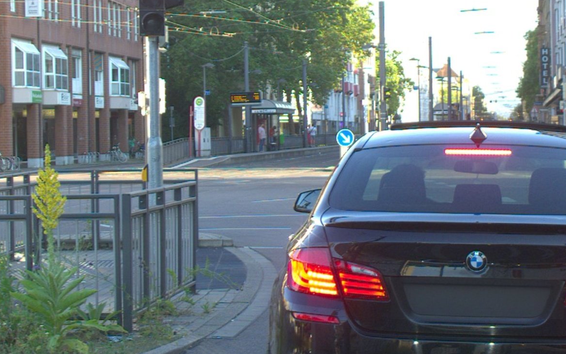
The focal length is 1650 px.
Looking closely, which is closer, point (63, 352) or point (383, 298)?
point (383, 298)

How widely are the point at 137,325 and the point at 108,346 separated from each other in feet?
1.03

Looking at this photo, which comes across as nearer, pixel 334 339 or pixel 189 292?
pixel 334 339

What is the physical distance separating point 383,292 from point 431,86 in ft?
240

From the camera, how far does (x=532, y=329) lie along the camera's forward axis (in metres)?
6.60

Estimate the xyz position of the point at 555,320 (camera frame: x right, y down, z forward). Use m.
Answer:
(1.06, 0.56, 6.50)

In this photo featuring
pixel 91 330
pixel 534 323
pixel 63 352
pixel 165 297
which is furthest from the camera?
pixel 165 297

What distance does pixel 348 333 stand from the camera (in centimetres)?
672

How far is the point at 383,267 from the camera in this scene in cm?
672

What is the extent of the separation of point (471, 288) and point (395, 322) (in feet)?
1.14

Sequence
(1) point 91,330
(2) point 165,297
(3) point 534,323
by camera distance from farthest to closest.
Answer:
1. (2) point 165,297
2. (1) point 91,330
3. (3) point 534,323

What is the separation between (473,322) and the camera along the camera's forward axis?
6638 millimetres

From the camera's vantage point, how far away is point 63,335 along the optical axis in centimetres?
1015

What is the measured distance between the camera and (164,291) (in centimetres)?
1220

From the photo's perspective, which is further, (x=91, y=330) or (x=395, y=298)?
(x=91, y=330)

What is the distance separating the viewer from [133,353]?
10.6 m

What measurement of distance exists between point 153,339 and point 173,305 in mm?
640

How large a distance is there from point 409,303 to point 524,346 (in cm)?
53

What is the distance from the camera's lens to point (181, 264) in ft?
42.0

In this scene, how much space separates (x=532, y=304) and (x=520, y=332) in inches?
4.9

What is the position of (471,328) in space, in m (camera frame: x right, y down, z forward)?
(0.75, 0.60, 6.64)

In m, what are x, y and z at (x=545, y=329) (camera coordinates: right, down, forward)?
(1.04, 0.60, 6.58)

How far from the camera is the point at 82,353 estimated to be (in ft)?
33.0
